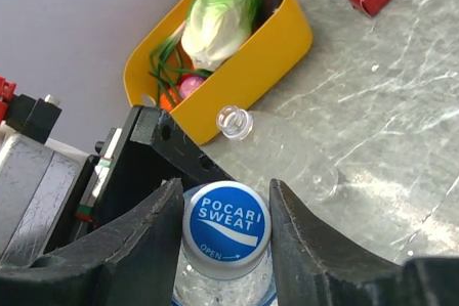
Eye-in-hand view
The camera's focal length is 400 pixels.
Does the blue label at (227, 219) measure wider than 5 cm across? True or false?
False.
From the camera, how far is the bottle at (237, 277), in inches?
Roughly 5.4 in.
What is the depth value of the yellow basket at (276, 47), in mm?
Its depth is about 590 mm.
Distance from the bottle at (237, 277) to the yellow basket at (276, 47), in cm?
It comes to 49.0 cm.
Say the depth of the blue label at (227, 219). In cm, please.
About 13.6 cm from the camera.
